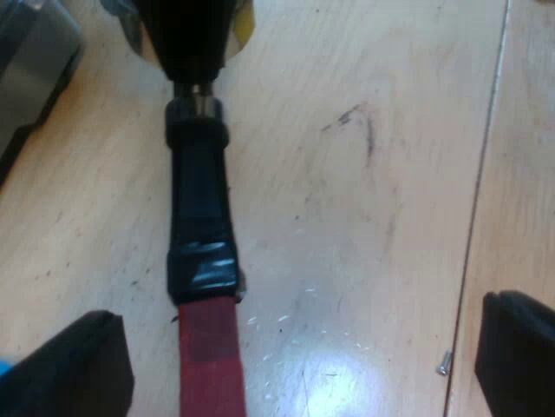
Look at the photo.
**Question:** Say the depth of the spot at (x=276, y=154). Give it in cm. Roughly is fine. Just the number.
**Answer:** 34

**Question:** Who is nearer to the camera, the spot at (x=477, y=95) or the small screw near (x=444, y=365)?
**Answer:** small screw near (x=444, y=365)

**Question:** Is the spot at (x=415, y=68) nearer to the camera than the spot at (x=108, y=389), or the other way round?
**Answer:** spot at (x=108, y=389)

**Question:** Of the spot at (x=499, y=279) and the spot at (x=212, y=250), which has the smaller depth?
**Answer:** spot at (x=212, y=250)

